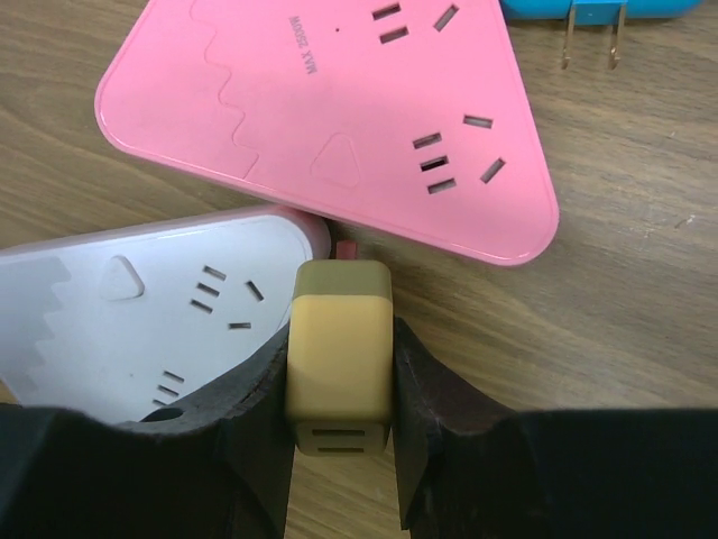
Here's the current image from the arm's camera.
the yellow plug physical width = 2.6 cm
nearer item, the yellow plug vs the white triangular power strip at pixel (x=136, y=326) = the yellow plug
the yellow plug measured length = 5.2 cm
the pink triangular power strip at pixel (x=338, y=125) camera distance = 12.0 cm
